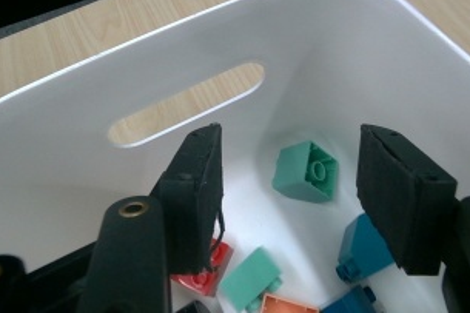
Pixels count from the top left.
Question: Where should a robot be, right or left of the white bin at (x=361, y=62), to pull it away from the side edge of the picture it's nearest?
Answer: Left

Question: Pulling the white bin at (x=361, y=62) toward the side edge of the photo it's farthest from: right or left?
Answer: Left

